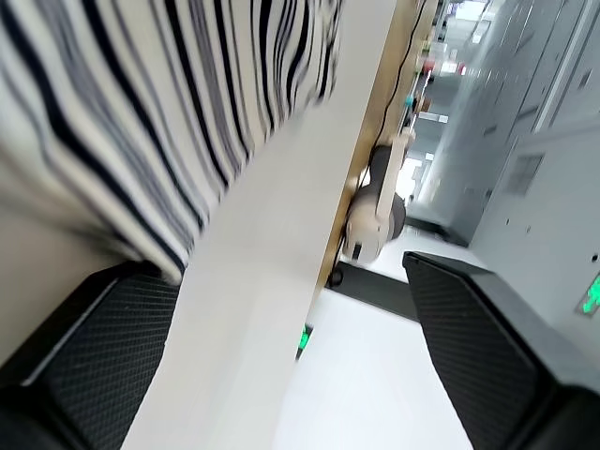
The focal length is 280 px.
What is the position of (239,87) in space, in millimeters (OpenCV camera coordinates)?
(-19, -50, 91)

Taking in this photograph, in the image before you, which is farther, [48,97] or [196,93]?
[196,93]

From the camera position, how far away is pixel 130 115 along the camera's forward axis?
0.216ft

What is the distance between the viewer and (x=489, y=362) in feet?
0.199

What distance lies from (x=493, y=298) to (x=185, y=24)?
0.313ft

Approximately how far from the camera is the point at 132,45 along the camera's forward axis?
6.1 cm

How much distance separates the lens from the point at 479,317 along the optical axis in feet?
0.207

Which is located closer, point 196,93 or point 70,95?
point 70,95

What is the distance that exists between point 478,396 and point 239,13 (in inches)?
4.56

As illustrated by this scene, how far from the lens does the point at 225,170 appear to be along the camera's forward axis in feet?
0.336

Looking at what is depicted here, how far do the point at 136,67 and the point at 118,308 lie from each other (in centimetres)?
5.4

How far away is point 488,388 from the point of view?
6.1 cm

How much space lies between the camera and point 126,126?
6.6 centimetres

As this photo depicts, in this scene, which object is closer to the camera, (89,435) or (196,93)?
(89,435)

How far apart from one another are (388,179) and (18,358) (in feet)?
1.772

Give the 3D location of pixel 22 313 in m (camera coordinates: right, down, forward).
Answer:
(-0.062, 0.016, 0.063)

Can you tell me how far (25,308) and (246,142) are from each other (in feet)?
0.262

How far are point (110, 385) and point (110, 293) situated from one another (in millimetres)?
21

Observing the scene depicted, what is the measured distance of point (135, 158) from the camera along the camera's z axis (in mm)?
70

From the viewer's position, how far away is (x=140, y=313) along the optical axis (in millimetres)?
74

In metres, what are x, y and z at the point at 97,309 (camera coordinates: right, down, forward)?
(-0.042, 0.014, 0.060)
